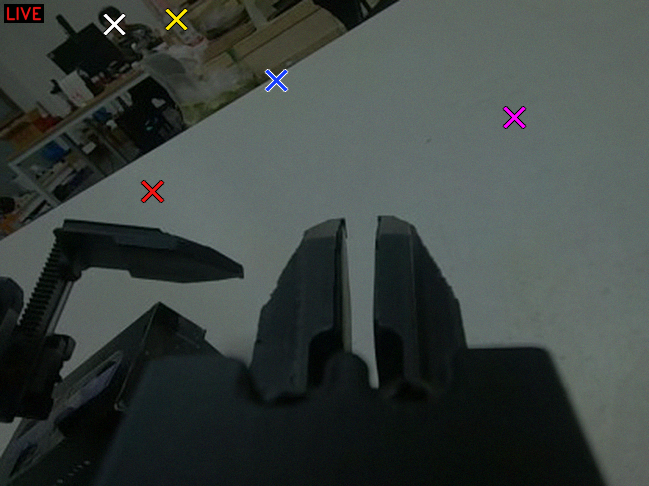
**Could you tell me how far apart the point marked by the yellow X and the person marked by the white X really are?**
74.7 cm

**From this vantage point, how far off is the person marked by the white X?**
347.2 cm

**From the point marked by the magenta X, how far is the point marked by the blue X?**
45.5 cm

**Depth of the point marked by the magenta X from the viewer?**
25.0 cm

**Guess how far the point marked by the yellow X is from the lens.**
301.7 cm

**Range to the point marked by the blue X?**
64.3 cm

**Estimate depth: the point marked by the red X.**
56.0 cm

